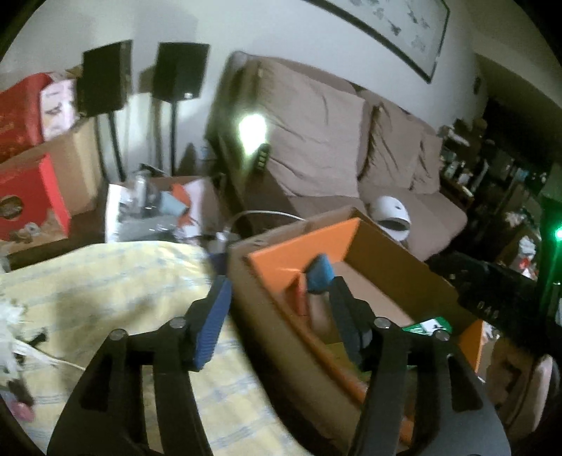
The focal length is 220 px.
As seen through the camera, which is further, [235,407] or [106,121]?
[106,121]

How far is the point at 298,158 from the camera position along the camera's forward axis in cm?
75.6

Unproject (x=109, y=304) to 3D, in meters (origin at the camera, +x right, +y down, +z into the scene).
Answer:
(-0.209, 0.097, 0.193)

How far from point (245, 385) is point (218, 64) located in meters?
1.039

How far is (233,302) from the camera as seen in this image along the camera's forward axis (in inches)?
10.63

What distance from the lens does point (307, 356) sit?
16.5 centimetres

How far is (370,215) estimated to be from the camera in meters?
0.865

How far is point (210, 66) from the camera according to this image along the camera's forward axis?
0.706 meters

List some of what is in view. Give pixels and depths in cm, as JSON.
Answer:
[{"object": "yellow checked cloth", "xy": [105, 280], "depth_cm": 21.3}]

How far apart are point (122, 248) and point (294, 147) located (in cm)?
64.1

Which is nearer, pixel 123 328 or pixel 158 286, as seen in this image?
pixel 123 328

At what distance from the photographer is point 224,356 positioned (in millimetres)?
195

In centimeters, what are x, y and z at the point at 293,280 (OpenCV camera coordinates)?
(2.2, 8.3, 32.3)

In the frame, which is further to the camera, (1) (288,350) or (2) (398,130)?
(2) (398,130)

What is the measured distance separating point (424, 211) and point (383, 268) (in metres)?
1.057

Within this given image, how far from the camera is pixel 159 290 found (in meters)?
0.234

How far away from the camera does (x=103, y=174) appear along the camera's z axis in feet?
2.171

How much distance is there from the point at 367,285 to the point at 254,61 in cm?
83.1
